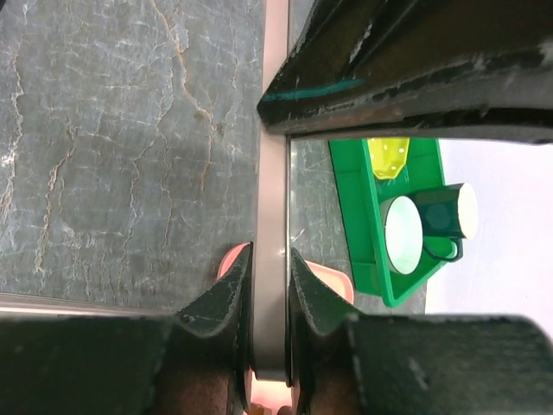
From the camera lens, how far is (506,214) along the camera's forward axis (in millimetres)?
617

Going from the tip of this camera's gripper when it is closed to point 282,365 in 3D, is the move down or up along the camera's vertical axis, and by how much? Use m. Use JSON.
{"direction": "down", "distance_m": 0.025}

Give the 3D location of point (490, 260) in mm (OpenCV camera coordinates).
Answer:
(395, 96, 613)

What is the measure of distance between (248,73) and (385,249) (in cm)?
27.1

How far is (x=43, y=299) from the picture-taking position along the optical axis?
0.233 metres

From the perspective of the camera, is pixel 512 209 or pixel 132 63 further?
pixel 512 209

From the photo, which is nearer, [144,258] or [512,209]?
[144,258]

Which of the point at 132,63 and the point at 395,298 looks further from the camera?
the point at 395,298

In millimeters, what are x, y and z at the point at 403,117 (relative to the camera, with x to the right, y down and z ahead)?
(33, -23, 86)

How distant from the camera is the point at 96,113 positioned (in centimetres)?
26.6

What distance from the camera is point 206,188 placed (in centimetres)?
33.1

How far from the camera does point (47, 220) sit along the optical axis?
0.238m

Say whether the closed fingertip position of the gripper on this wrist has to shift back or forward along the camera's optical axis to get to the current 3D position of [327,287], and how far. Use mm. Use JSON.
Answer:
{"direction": "back", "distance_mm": 51}

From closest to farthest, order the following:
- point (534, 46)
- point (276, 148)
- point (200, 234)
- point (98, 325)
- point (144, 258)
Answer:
point (98, 325)
point (534, 46)
point (276, 148)
point (144, 258)
point (200, 234)

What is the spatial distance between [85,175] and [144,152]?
0.169ft

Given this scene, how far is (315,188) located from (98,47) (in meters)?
0.281

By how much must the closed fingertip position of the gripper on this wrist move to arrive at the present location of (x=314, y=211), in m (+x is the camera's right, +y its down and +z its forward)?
(0.054, -0.017, 0.290)

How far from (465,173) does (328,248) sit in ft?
1.383

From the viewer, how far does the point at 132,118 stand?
0.285 m

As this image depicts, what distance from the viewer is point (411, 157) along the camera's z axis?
607 millimetres

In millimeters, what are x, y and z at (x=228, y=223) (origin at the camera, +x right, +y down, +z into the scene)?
(-47, 16, 345)

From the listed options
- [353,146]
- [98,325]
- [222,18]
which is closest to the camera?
[98,325]

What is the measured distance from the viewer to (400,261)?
1.611ft

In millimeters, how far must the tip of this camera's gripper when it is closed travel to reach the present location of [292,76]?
76

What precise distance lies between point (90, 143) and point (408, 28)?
254 millimetres

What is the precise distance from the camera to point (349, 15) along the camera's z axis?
0.091 meters

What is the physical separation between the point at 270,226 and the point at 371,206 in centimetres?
33.8
